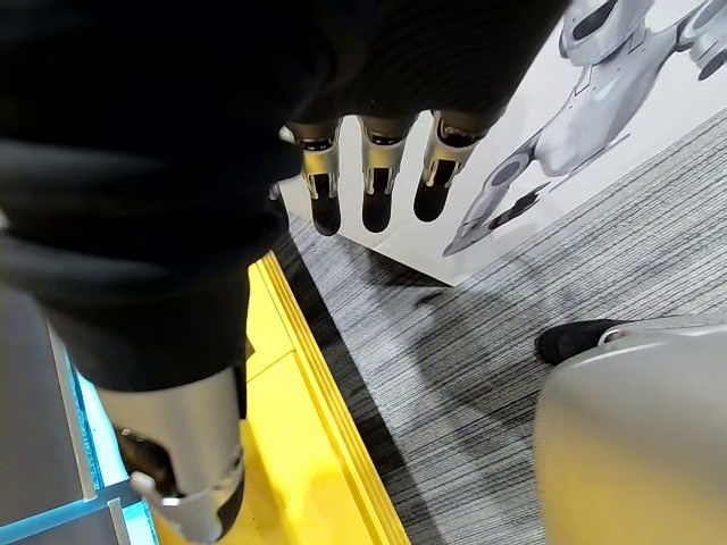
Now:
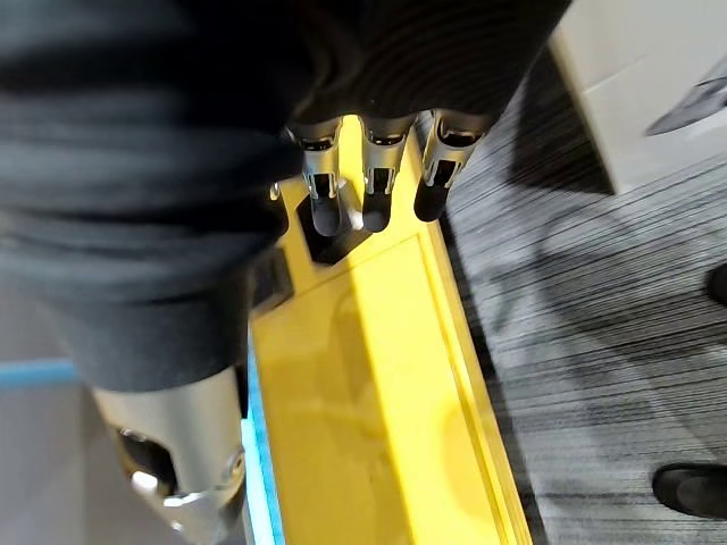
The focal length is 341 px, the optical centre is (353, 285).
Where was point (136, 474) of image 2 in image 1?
on the gripper
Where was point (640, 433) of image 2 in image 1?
[528, 492]
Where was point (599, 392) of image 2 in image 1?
[488, 459]
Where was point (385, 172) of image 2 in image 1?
on the gripper
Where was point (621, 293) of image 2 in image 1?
[479, 366]
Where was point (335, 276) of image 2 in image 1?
hidden
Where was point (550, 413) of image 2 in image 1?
[456, 491]
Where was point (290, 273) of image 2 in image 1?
hidden
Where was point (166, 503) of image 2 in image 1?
on the gripper
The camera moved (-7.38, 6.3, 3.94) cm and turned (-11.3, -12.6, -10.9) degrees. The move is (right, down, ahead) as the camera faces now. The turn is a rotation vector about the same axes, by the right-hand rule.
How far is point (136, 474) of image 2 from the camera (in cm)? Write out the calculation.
Same point in image 1: it moves with the camera, so can't triangulate
Estimated depth ≈ 6.4 cm
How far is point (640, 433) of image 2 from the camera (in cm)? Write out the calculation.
Same point in image 1: (528, 492)
Lens distortion: small
Without the rotation = (528, 492) rotated by (11.3, 12.6, 10.9) degrees = (569, 464)
Parallax in x = 569 - 640 = -71 px
Pixels from centre = 569 - 353 = 216 px
Depth = (focal length * move right - pixels from centre * move ahead) / parallax = (341 * (-7.38) - 216 * 3.94) / (-71) = (-2516.58 - 851.04) / (-71) = -3367.62 / (-71) = 47.4 cm
